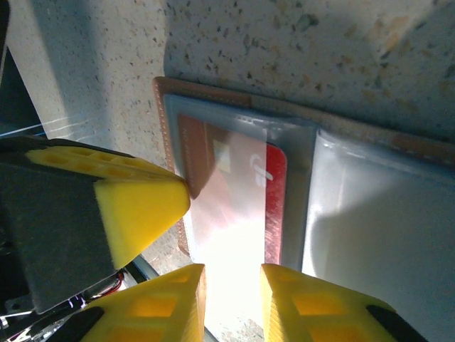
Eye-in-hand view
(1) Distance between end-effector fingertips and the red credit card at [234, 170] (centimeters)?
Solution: 3.7 centimeters
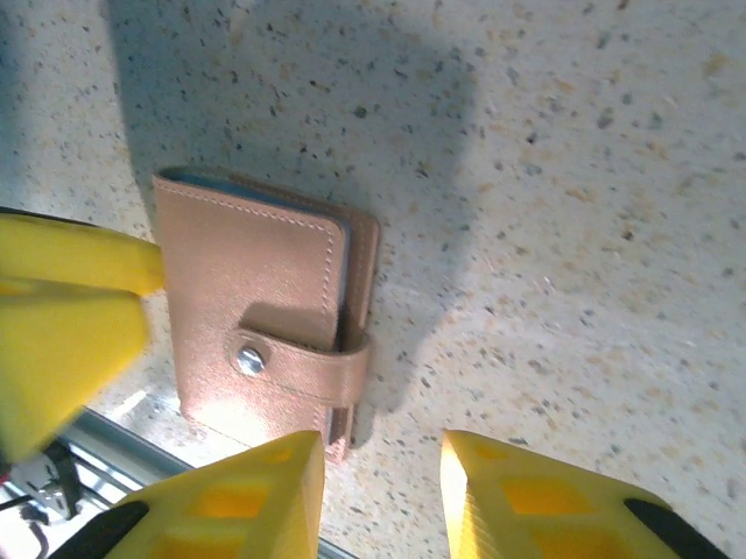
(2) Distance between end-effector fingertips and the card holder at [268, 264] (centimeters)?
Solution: 7.0 centimeters
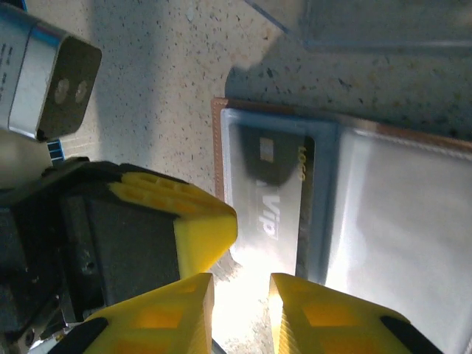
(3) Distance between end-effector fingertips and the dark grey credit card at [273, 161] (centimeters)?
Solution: 6.4 centimeters
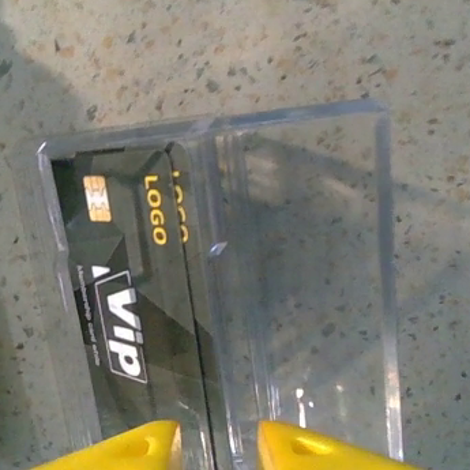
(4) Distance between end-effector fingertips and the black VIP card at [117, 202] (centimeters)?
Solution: 5.7 centimeters
